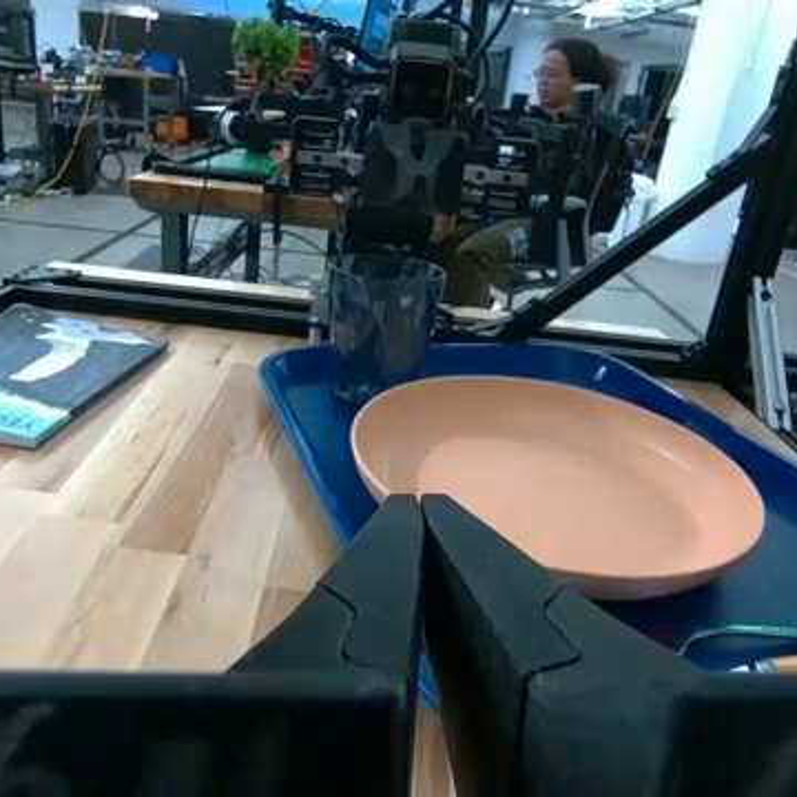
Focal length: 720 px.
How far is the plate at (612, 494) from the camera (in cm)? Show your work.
Actual span ≈ 24.9 cm
Edges: (381, 394), (737, 557)
Span in pixels = √((737 - 381)² + (557 - 394)²) = 392 px
Depth = focal length · actual span / span in pixels = 720 · 24.9 / 392 = 45.7 cm
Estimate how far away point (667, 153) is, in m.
4.468
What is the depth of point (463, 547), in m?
0.086
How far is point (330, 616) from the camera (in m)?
0.067
